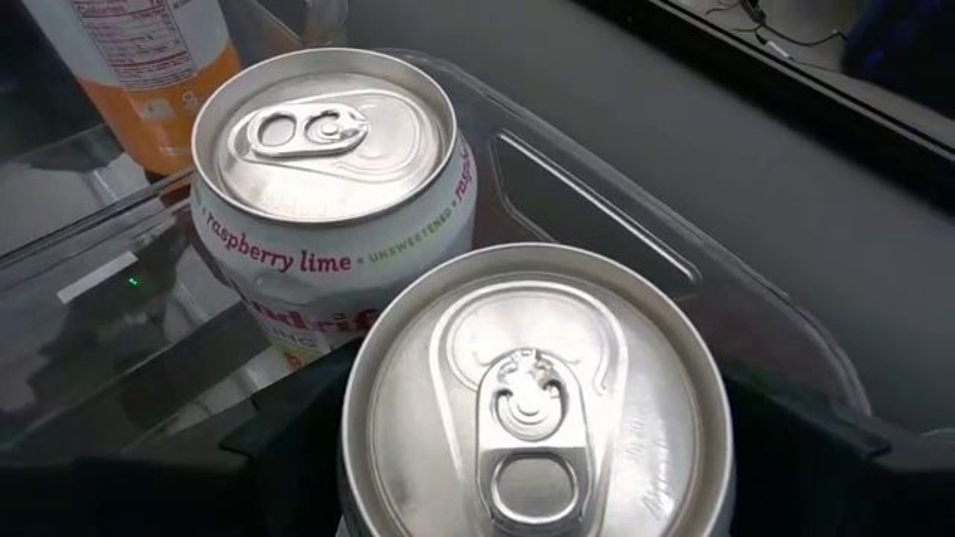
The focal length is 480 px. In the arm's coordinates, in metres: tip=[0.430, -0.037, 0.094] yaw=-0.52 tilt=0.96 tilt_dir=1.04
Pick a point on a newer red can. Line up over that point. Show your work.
Newer red can: pixel (533, 391)
Spot straight below the gripper: (525, 353)
Error right in the picture ≈ -0.001 m
Error up in the picture ≈ -0.018 m
Picture right, in the arm's axes = (cos(yaw), sin(yaw)) = (cos(-0.52), sin(-0.52)) = (0.868, -0.497)
Picture up, in the arm's axes = (-sin(yaw), cos(yaw)) = (0.497, 0.868)
Move = error right × picture right + error up × picture up = -0.001 × (0.868, -0.497) + (-0.018) × (0.497, 0.868) = (-0.010, -0.015) m
New position = tip + move = (0.430, -0.037) + (-0.010, -0.015) = (0.420, -0.052) m
Distance to move = √((-0.010)² + (-0.015)²) = 0.018 m
Already lined up (within 0.02 m)? 0.018 < 0.02, so yes
